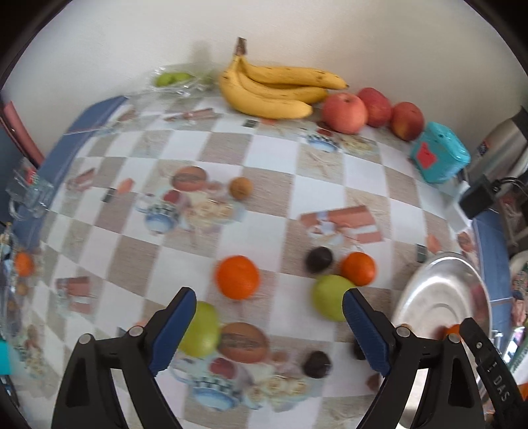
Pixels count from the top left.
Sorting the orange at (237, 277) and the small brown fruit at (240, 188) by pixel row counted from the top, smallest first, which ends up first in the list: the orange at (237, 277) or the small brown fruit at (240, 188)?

the small brown fruit

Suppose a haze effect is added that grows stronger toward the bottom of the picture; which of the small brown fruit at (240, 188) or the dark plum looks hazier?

the dark plum

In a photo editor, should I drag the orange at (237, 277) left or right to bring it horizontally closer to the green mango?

right

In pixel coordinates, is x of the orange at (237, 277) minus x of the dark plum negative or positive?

negative

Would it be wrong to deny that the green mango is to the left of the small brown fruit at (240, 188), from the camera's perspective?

no

